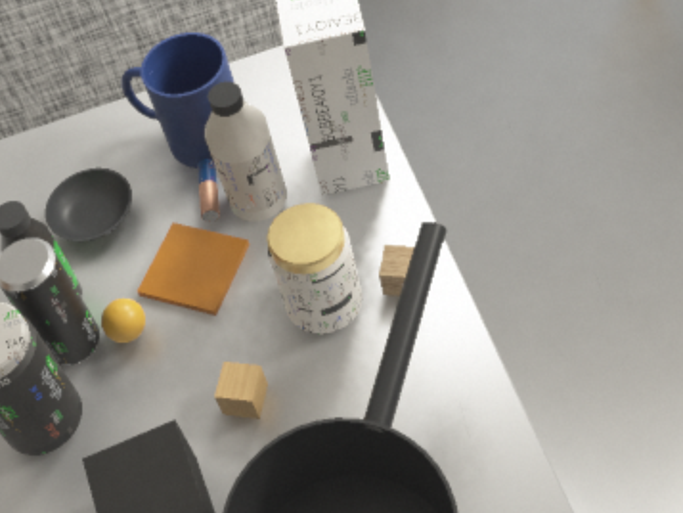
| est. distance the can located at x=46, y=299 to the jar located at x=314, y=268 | 226 mm |
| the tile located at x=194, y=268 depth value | 1070 mm |
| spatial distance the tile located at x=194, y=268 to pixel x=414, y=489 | 296 mm |
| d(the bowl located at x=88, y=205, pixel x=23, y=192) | 80 mm |
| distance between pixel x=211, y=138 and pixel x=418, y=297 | 252 mm |
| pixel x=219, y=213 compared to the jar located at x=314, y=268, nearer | the jar located at x=314, y=268 |
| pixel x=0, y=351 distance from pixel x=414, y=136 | 1428 mm |
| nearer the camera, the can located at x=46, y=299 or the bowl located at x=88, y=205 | the can |
